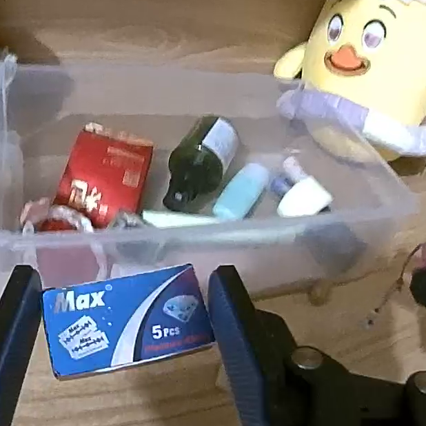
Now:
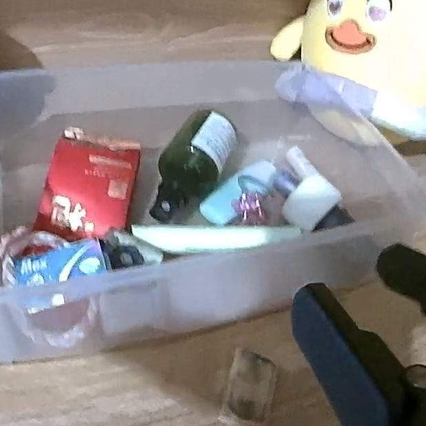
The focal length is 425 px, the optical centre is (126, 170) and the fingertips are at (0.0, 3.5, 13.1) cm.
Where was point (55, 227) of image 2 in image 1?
[73, 205]
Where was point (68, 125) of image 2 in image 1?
[88, 121]
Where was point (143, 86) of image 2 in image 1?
[159, 92]
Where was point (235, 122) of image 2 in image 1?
[239, 131]
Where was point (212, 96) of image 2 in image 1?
[219, 109]
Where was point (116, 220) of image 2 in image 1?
[129, 205]
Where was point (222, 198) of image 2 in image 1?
[225, 195]
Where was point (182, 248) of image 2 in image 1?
[186, 234]
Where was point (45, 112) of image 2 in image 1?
[64, 112]
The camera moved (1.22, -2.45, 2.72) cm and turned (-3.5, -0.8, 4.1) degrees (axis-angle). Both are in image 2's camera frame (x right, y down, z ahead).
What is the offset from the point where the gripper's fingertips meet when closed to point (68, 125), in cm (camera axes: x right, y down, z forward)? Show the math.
In image 1: (88, 121)
Lens distortion: small
With the camera's turn undone = (88, 121) rotated by (3.5, 0.8, -4.1) degrees = (89, 97)
Disparity in y = 97 − 125 = -28 px
Pixels from centre = 97 − 170 = -73 px
Depth = (focal length × move down − pixels from centre × move ahead) / disparity = (425 × (-2.45) − (-73) × 2.72) / (-28) = (-1041.25 − (-198.56)) / (-28) = -842.69 / (-28) = 30.1 cm
Right of the camera = (x − centre x) × depth / focal length = (68 − 126) × 30.1 / 425 = -4.1 cm
Down from the camera = (y − centre y) × depth / focal length = (125 − 170) × 30.1 / 425 = -3.2 cm
Offset = (right, down, depth) − fingertips = (-4.1, -3.2, 30.1) − (0.0, 3.5, 13.1) = (-4.1, -6.7, 17.0) cm
If I closed now, would that point be between the fingertips? no
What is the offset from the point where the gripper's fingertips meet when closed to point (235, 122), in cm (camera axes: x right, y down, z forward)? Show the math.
In image 1: (239, 131)
Lens distortion: small
With the camera's turn undone = (239, 131) rotated by (3.5, 0.8, -4.1) degrees = (242, 96)
Disparity in y = 96 − 122 = -26 px
Pixels from centre = 96 − 170 = -74 px
Depth = (focal length × move down − pixels from centre × move ahead) / disparity = (425 × (-2.45) − (-74) × 2.72) / (-26) = (-1041.25 − (-201.28)) / (-26) = -839.97 / (-26) = 32.3 cm
Right of the camera ≈ 8.5 cm
Down from the camera ≈ -3.7 cm
Offset = (right, down, depth) − fingertips = (8.5, -3.7, 32.3) − (0.0, 3.5, 13.1) = (8.5, -7.2, 19.2) cm
If I closed now, would that point be between the fingertips? no
